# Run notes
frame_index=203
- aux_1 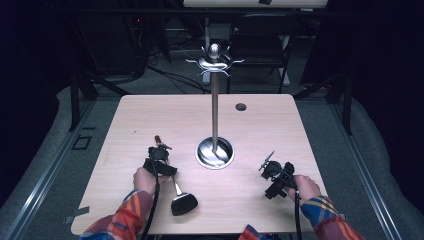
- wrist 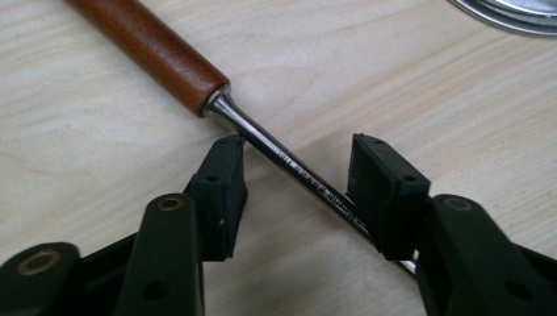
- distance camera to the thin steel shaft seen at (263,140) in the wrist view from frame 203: 90 mm
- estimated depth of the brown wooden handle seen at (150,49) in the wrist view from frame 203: 99 mm
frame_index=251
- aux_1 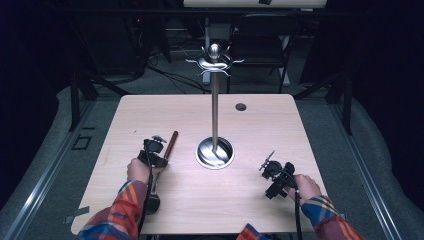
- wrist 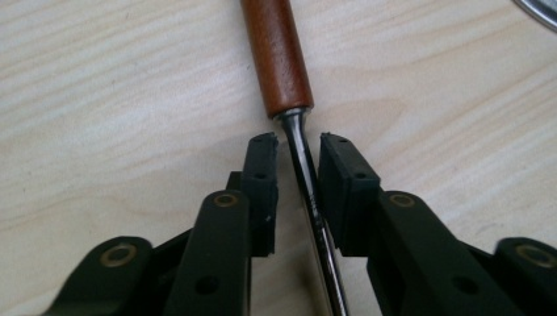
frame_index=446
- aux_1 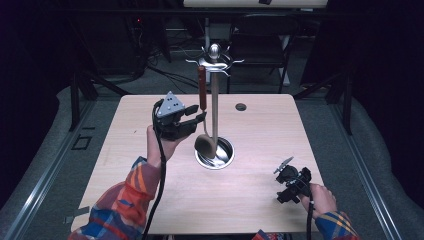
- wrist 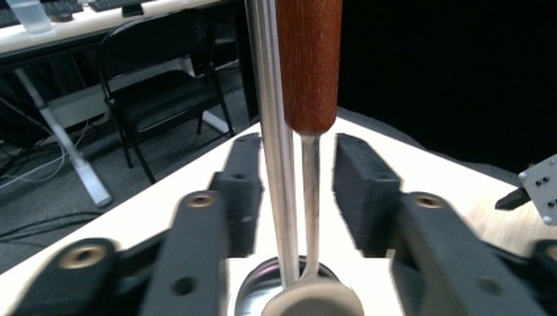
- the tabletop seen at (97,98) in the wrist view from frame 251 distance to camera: 111 mm
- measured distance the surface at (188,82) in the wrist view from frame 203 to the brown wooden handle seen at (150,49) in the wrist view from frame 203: 18 mm
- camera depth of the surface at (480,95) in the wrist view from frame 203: 121 mm
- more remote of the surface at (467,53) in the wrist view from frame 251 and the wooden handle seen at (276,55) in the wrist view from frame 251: the surface at (467,53) in the wrist view from frame 251
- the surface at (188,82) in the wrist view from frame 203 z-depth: 98 mm
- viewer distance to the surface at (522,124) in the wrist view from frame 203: 121 mm
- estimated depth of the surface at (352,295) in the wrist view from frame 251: 110 mm
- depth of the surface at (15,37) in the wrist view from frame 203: 108 mm
